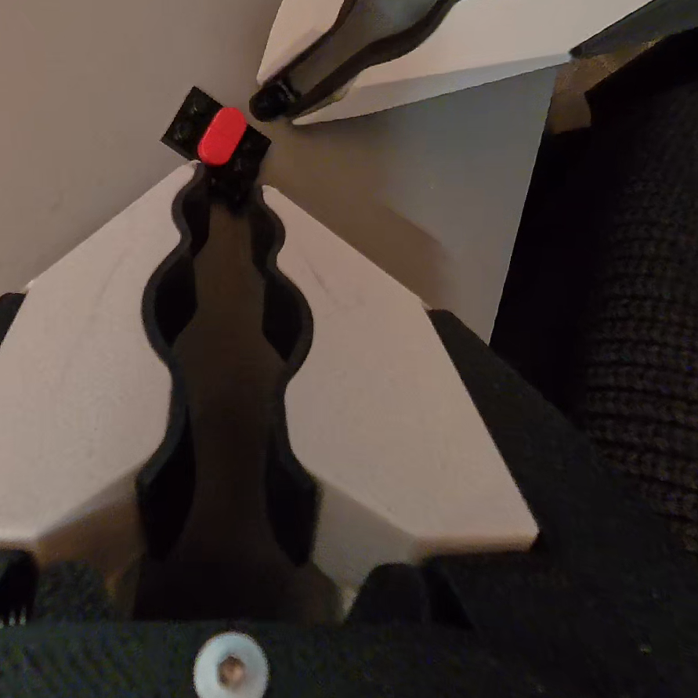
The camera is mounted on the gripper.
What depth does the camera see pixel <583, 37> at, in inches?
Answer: 5.0
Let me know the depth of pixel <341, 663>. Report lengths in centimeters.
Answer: 5.7
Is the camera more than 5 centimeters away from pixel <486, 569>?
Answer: yes
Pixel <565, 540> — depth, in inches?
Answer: 2.9
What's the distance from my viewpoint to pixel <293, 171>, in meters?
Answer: 0.162
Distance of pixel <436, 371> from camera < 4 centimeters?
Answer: no
